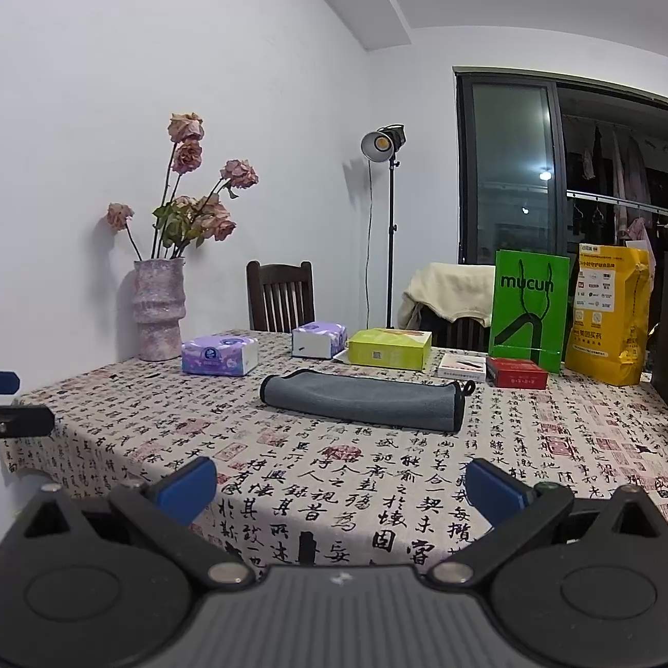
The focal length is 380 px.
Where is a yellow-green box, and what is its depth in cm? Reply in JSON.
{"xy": [393, 349], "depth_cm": 79.6}
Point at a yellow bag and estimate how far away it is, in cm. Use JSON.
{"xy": [611, 318], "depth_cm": 68.4}
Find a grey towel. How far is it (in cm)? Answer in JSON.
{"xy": [345, 397], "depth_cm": 54.4}
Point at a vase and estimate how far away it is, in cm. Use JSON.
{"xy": [160, 309], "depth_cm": 80.2}
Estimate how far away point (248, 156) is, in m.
1.19
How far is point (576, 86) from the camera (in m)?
1.61
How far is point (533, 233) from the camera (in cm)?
206.5
